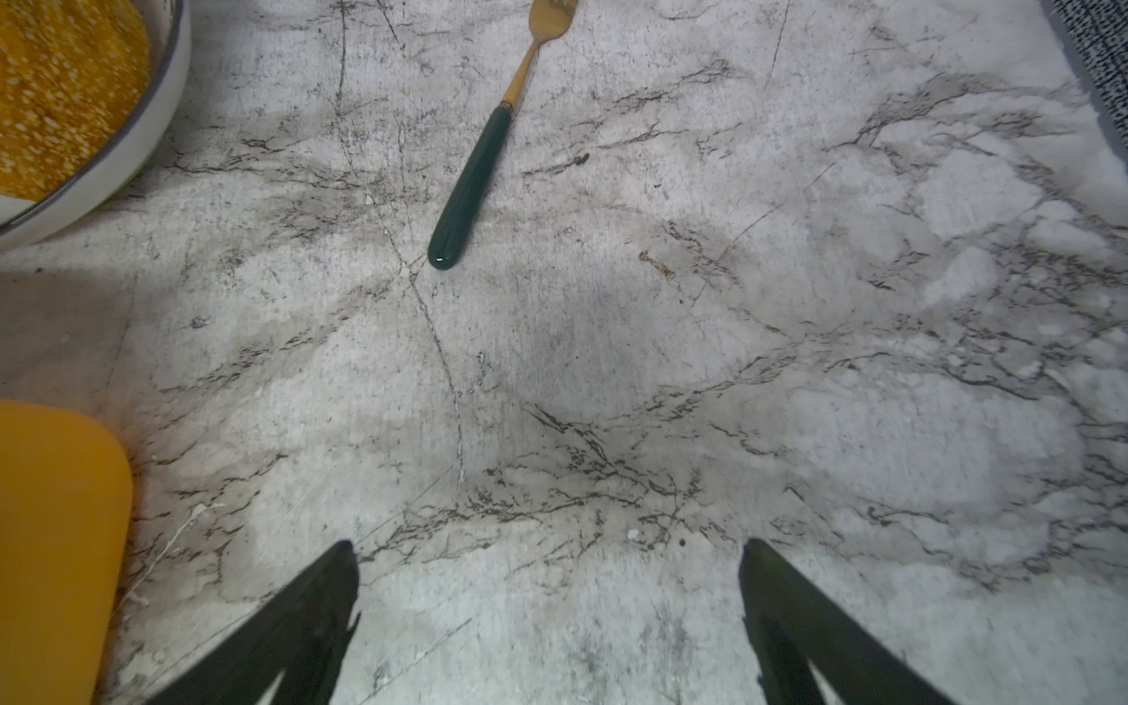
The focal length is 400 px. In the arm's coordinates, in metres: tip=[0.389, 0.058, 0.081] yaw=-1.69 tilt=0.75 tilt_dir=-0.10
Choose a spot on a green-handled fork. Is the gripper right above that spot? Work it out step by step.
Green-handled fork: pixel (476, 170)
Going straight down, the gripper lands at: (555, 527)
Error right in the image ≈ -0.039 m
Error up in the image ≈ 0.150 m
Image right, in the arm's axes = (cos(yaw), sin(yaw)) = (cos(-1.69), sin(-1.69)) = (-0.119, -0.993)
Image up, in the arm's axes = (-sin(yaw), cos(yaw)) = (0.993, -0.119)
Move = error right · image right + error up · image up = -0.039 · (-0.119, -0.993) + 0.150 · (0.993, -0.119) = (0.154, 0.021) m
New position = tip + move = (0.389, 0.058) + (0.154, 0.021) = (0.543, 0.079) m
Distance to move = √(0.154² + 0.021²) = 0.155 m
Lined up (within 0.02 m)? 0.155 ≥ 0.02, so no
